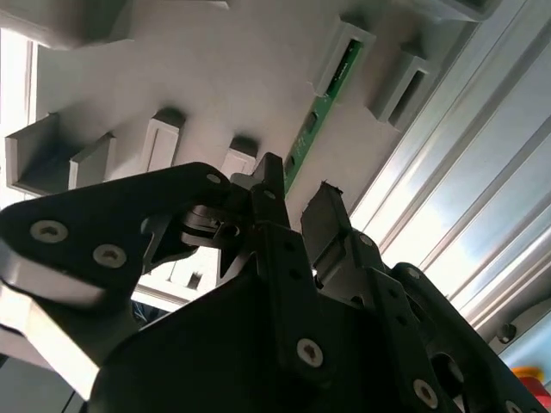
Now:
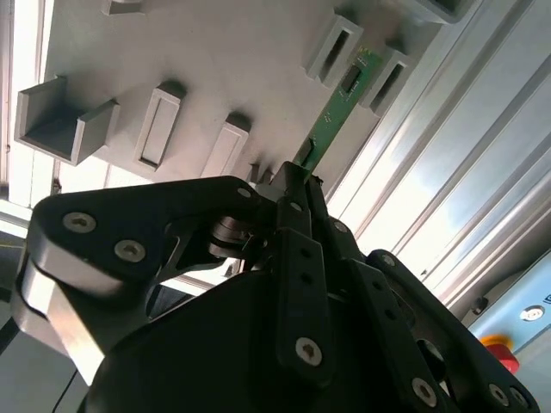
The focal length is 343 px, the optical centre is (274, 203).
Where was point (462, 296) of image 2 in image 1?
[487, 321]
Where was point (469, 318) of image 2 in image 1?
[496, 347]
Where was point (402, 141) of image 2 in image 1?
[425, 162]
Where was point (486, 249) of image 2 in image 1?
[514, 273]
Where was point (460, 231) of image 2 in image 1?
[485, 256]
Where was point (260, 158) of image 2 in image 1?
hidden
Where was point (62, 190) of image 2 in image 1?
hidden
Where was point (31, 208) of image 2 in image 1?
hidden
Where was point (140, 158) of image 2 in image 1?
hidden
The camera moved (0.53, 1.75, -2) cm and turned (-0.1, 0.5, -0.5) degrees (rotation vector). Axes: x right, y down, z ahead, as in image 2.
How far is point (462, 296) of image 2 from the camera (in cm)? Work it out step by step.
In image 1: (487, 321)
Lens distortion: small
Without the rotation = (487, 321) rotated by (0.1, -0.5, 0.5) degrees = (482, 322)
Shift in y = 322 - 296 = 26 px
Pixels from centre = 322 - 203 = 119 px
Depth = (focal length * move down - pixels from centre * move ahead) / shift = (343 * 1.75 - 119 * (-2)) / 26 = (600.25 - (-238)) / 26 = 838.25 / 26 = 32.2 cm
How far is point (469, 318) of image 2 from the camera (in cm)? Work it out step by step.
In image 1: (496, 347)
Lens distortion: small
Without the rotation = (496, 347) rotated by (0.1, -0.5, 0.5) degrees = (490, 347)
Shift in y = 347 - 318 = 29 px
Pixels from centre = 347 - 203 = 144 px
Depth = (focal length * move down - pixels from centre * move ahead) / shift = (343 * 1.75 - 144 * (-2)) / 29 = (600.25 - (-288)) / 29 = 888.25 / 29 = 30.6 cm
